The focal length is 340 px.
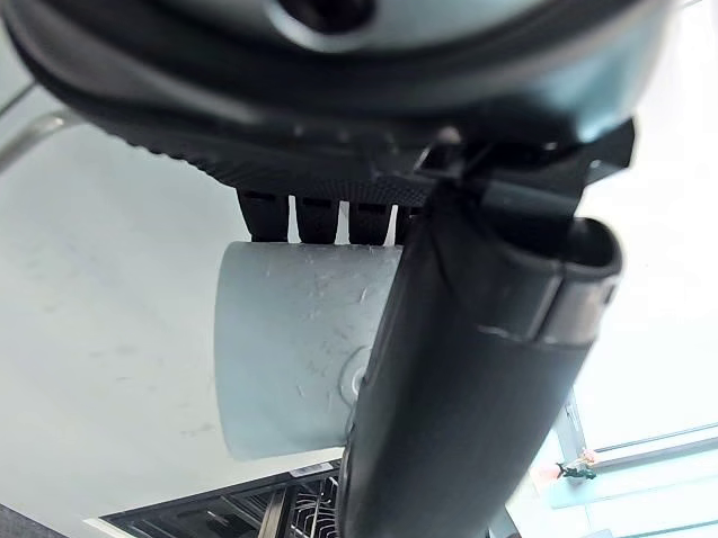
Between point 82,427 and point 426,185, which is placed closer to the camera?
point 426,185

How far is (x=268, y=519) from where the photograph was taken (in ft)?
1.343

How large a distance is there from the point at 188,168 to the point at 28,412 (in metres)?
0.368

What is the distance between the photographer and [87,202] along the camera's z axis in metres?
0.229

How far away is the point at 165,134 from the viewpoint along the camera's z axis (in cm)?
5.4

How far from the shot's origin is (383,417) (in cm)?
6.5

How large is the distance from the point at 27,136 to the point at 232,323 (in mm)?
210

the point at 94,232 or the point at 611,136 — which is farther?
the point at 94,232

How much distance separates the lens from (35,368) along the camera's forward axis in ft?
1.079

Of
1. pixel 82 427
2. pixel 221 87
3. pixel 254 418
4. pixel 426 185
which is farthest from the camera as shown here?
pixel 82 427

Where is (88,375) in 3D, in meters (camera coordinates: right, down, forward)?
(-0.253, 0.100, 0.330)

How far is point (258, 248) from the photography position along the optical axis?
111mm

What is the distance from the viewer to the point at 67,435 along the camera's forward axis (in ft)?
1.292

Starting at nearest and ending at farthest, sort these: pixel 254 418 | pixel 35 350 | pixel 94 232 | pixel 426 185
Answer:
pixel 426 185, pixel 254 418, pixel 94 232, pixel 35 350

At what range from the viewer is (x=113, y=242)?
245 millimetres

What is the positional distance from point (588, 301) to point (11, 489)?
0.771 metres

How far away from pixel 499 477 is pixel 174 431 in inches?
16.27

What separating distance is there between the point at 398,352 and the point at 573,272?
0.102 ft

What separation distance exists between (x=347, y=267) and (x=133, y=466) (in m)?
0.487

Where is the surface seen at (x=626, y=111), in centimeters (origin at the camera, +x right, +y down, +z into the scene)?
(3.9, -2.3, 4.9)

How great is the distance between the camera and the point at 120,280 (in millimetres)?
263

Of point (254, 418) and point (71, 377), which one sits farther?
point (71, 377)

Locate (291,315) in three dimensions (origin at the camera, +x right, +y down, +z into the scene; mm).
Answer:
(-20, 14, 101)
